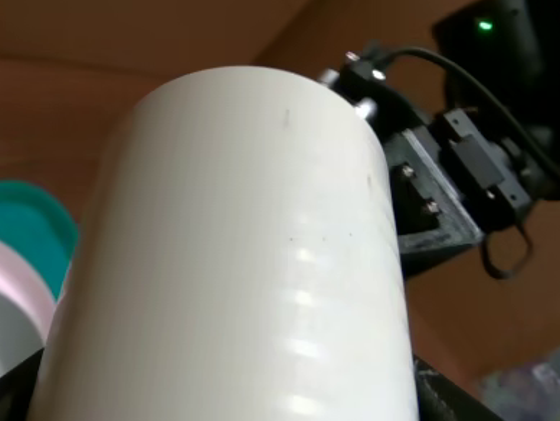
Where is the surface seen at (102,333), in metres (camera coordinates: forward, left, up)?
(0.066, 0.026, -0.018)

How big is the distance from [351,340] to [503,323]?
3.218 ft

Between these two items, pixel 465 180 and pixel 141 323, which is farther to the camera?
pixel 465 180

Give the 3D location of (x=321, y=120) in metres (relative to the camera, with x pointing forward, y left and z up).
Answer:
(0.090, -0.008, 0.017)

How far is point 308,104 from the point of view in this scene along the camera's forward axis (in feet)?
0.296

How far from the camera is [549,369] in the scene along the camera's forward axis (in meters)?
0.925

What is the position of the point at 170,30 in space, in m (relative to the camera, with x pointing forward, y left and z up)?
(0.703, 0.169, 0.276)

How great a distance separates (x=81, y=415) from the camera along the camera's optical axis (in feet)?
0.197

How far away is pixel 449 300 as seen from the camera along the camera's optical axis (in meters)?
0.971

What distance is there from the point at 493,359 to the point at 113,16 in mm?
911

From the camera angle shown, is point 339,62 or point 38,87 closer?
point 38,87

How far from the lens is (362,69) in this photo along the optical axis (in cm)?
27.7

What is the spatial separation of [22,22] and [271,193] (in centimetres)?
55.9

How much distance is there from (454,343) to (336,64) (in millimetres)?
611

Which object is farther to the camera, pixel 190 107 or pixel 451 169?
pixel 451 169

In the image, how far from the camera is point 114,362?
63 millimetres

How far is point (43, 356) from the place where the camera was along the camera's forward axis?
2.95 inches

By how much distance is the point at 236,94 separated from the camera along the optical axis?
0.086m

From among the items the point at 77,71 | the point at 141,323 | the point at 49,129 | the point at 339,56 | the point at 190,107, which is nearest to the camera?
the point at 141,323

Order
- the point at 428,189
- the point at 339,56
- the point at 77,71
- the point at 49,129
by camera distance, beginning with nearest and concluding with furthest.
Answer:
1. the point at 428,189
2. the point at 49,129
3. the point at 77,71
4. the point at 339,56

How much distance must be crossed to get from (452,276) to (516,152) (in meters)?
0.735

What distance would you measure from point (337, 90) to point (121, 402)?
0.241 metres

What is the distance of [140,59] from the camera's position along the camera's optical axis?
2.347 feet
